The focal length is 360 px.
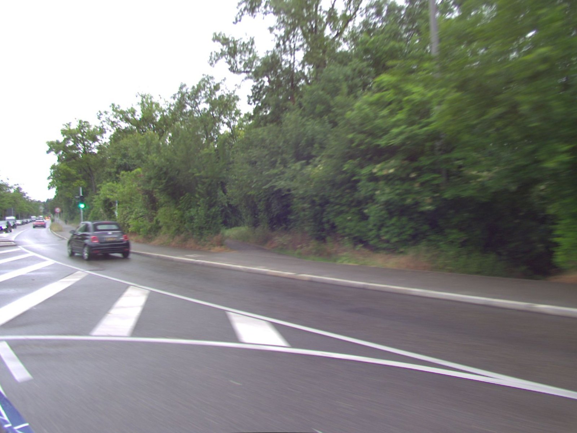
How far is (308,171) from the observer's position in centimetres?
1558

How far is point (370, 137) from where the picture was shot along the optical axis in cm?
1282

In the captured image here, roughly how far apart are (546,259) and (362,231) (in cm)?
622

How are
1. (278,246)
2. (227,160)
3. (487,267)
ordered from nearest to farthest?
(487,267) → (227,160) → (278,246)

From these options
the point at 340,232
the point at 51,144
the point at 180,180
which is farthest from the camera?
the point at 51,144

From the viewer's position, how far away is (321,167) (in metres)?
15.4

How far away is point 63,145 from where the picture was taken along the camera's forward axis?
63136mm

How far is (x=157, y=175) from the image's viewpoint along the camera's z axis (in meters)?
18.3

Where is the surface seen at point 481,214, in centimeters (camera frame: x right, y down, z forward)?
(634, -7, 1202)

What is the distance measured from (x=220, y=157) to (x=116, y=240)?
6279 millimetres

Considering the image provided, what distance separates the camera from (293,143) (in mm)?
16743

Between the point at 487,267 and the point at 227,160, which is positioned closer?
the point at 487,267

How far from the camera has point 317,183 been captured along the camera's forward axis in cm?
1385

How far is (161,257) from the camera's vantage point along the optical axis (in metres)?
14.0

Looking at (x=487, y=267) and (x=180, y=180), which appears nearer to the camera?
(x=487, y=267)

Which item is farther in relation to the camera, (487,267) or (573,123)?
(487,267)

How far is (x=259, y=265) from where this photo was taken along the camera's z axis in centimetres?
1090

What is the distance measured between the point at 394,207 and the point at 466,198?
2570 millimetres

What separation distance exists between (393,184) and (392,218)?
115 centimetres

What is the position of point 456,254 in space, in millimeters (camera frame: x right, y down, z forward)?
(5050, 1113, 11029)

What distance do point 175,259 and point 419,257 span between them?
8.49 m

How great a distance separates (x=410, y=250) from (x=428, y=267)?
80 centimetres

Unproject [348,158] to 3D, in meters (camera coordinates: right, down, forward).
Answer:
(2.33, -2.18, 13.97)
